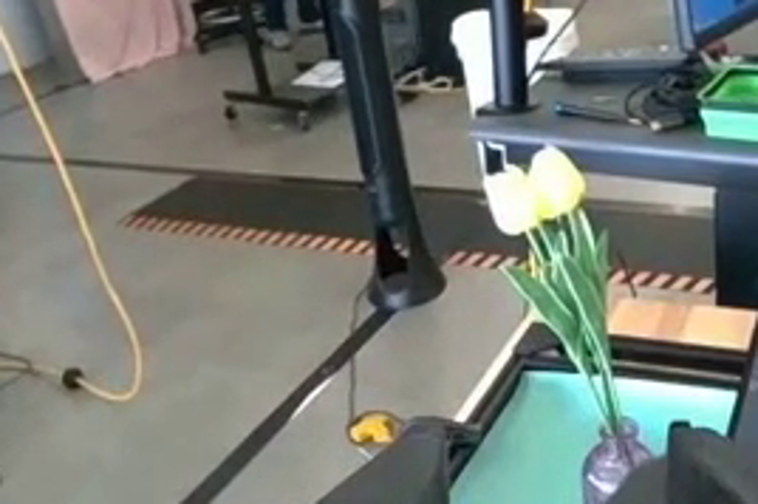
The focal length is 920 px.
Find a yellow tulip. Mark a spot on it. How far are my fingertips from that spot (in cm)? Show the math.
Where the fingertips would meet: at (562, 463), depth ≈ 11.0 cm
Yellow tulip: at (561, 185), depth ≈ 62.8 cm
Ahead = object depth - fingertip depth = 62.8 - 11.0 = 51.8 cm
Right of the fingertips ≈ 4.7 cm
Down from the fingertips ≈ -10.0 cm
Straight-line distance = √(ahead² + right² + down²) = √(51.8² + 4.7² + (-10.0)²) = 53.0 cm
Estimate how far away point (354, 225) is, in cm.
349.6
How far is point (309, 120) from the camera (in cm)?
461.8
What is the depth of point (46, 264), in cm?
353.3
